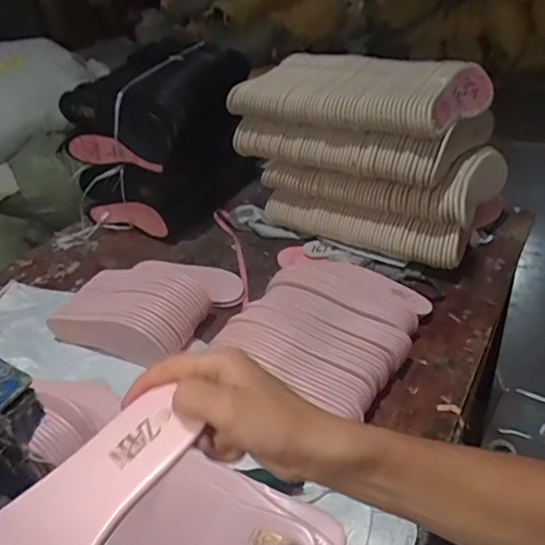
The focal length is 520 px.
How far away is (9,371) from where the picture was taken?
466 millimetres

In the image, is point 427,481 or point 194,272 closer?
point 427,481

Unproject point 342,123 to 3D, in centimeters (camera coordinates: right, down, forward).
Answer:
(11.2, -23.8, 84.0)

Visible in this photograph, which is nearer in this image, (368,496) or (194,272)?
(368,496)

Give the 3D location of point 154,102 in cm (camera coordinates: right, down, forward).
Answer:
(-21.1, -30.5, 94.4)

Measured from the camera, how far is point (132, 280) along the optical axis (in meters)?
0.873

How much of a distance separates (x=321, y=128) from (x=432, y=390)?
456 mm

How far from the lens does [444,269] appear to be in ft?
3.003

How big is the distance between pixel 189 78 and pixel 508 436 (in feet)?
3.429

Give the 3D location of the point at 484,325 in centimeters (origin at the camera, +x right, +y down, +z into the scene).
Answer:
(32.4, 8.0, 80.2)

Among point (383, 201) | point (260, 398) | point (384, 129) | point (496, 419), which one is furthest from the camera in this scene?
point (496, 419)

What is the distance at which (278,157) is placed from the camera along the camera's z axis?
0.960 metres

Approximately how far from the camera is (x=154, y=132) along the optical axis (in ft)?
3.118

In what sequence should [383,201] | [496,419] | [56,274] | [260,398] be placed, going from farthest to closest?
[496,419], [56,274], [383,201], [260,398]

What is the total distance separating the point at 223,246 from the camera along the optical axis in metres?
1.053

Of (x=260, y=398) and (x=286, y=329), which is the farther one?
(x=286, y=329)

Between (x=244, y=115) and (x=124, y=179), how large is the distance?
0.278 meters

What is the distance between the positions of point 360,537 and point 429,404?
0.216m

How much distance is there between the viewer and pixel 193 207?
1.087 meters

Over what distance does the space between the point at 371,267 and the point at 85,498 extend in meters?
0.710

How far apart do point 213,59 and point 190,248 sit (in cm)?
41.0

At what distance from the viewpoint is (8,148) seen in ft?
6.484

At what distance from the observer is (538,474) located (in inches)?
15.43
